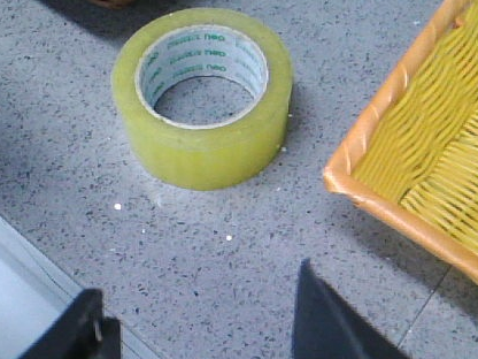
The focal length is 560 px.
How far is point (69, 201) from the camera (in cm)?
36.3
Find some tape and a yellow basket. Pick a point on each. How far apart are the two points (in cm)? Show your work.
Tape: pixel (184, 45), depth ≈ 37.7 cm
Yellow basket: pixel (452, 155), depth ≈ 34.8 cm
Difference across the image ≈ 18.0 cm
Depth difference = 37.7 - 34.8 = 2.9 cm
Distance = √(difference across the image² + depth difference²) = √(18.0² + 2.9²) = 18.2 cm
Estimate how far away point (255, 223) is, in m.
0.346
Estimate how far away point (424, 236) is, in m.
0.260
